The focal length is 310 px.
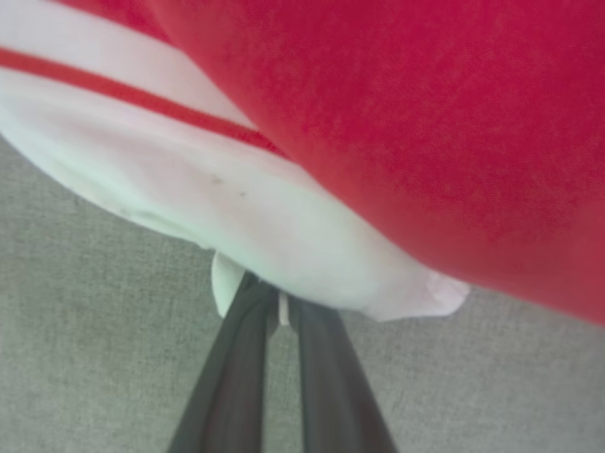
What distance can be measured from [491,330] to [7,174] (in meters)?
0.143

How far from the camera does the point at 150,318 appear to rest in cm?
9.0

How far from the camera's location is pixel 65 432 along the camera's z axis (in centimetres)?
10.7

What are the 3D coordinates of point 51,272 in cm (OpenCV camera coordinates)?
(-7.2, 1.3, 8.6)

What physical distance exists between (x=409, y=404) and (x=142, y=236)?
0.097 m

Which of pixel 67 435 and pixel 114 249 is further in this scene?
pixel 67 435

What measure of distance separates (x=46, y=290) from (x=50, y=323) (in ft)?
0.038

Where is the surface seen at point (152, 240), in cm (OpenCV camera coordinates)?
(-4.0, 0.4, 8.2)

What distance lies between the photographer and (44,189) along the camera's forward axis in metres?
0.078

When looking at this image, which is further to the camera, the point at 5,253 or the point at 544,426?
the point at 544,426

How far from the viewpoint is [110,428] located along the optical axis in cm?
10.5

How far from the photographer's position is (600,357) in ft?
0.321

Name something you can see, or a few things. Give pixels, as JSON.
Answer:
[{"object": "garment", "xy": [464, 156]}]

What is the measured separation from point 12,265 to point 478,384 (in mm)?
147

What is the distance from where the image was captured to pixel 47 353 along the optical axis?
0.313 feet

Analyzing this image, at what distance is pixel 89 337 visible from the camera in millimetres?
93

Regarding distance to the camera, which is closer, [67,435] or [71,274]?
[71,274]

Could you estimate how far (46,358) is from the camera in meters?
0.096
